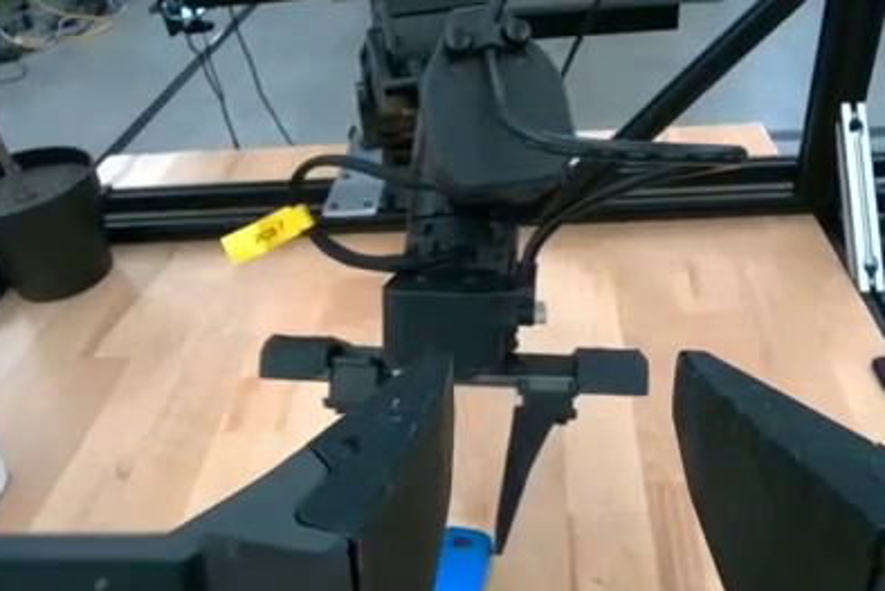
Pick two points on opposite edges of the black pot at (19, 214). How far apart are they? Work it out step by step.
Real size ≈ 11.1 cm
Edges: (10, 174), (52, 299)
Apparent size = √((52 − 10)² + (299 − 174)²) = 132 px
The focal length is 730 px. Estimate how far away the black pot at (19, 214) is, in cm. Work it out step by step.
Depth = focal length × real size / apparent size = 730 × 11.1 / 132 = 61.4 cm
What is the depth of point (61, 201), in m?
0.594
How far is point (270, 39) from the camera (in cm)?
363.2
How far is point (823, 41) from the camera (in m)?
0.582
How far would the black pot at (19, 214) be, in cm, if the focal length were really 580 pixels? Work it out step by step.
Depth = focal length × real size / apparent size = 580 × 11.1 / 132 = 48.8 cm
